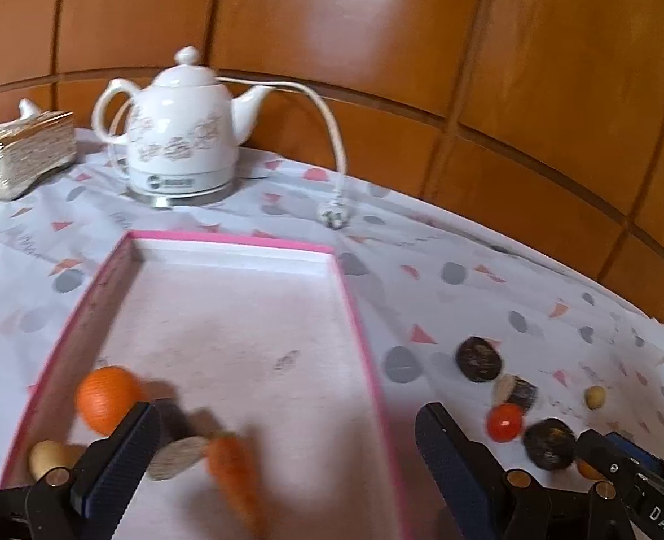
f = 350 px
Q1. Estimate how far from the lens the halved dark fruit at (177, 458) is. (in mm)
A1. 133mm

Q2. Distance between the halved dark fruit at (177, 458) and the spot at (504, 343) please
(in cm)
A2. 32.1cm

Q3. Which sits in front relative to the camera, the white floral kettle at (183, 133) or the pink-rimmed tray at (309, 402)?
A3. the pink-rimmed tray

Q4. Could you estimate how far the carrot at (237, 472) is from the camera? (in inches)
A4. 5.4in

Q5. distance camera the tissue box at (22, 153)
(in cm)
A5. 33.2cm

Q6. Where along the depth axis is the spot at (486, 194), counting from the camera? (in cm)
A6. 50.5cm

